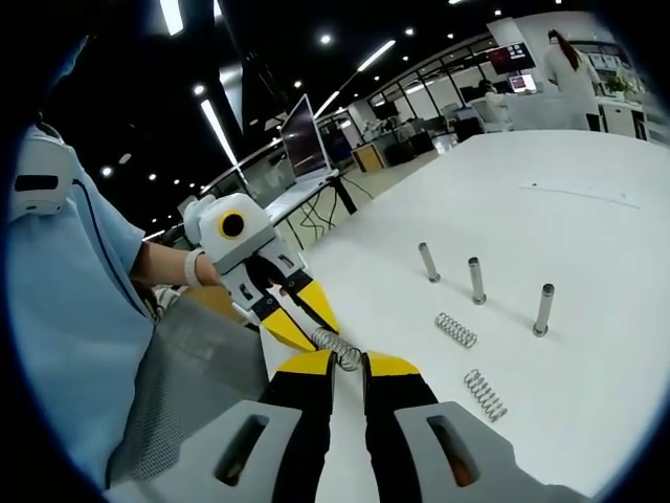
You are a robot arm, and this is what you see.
[request] Check: the spot at <211, 376> nearer than 5 in to camera? Return a boolean.
[reply] false
[request] In three-dimensional space, how far apart are the spot at <265, 332> and the spot at <240, 171>?
[reply] The distance is about 216.1 in.
[request] Which is at less depth: the spot at <278, 244> or the spot at <265, 332>?
[reply] The spot at <278, 244> is the nearer one.
